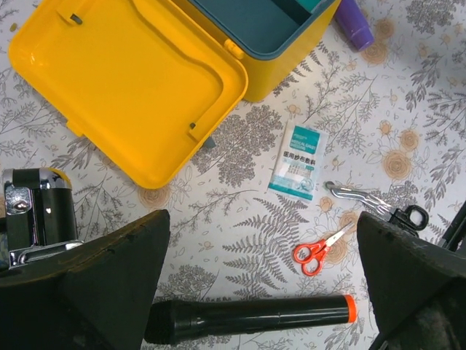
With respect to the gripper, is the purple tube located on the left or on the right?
Right
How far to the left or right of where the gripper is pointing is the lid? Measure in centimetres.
Left: 13.0 cm
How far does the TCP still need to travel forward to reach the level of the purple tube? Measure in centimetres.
36.5 cm
